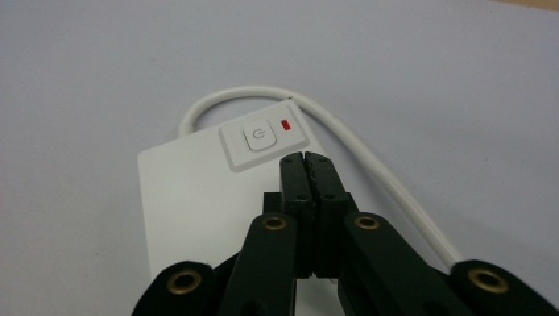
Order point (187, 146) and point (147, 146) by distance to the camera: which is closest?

point (187, 146)

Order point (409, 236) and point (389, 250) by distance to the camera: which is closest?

point (389, 250)

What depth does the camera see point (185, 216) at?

12.0 cm

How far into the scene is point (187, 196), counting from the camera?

12.5 cm

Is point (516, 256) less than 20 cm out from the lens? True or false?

true

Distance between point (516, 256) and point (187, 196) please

14.2 cm

